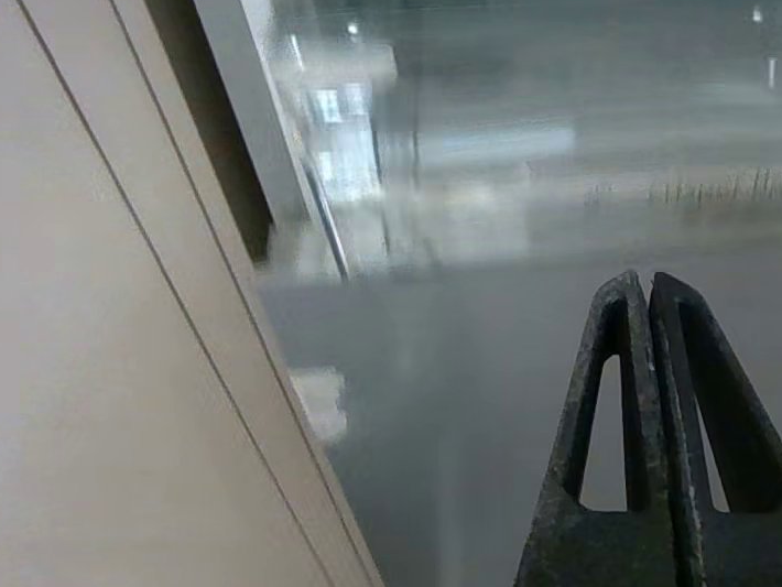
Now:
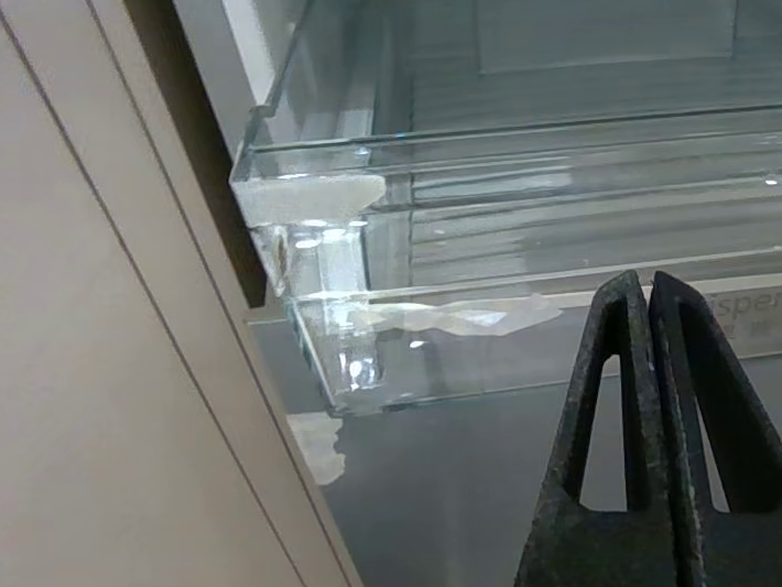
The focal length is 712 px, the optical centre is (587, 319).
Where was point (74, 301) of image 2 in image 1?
[75, 252]
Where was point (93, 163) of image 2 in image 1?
[92, 112]
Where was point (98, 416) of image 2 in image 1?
[101, 368]
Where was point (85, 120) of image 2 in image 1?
[83, 67]
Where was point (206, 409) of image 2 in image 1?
[208, 362]
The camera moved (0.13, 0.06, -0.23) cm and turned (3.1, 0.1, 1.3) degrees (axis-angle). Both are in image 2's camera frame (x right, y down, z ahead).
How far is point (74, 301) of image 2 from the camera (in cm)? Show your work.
Same point in image 1: (75, 252)
Lens distortion: small
With the camera's turn undone = (75, 252) rotated by (-3.1, -0.1, -1.3) degrees = (74, 302)
Parallax in y = 302 - 301 = 1 px, too small to triangulate
Estimated depth ~ 58.4 cm
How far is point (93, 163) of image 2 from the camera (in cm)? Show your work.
Same point in image 1: (92, 112)
Lens distortion: small
With the camera's turn undone = (92, 112) rotated by (-3.1, -0.1, -1.3) degrees = (93, 164)
Parallax in y = 164 - 163 = 1 px, too small to triangulate
Estimated depth ~ 51.8 cm
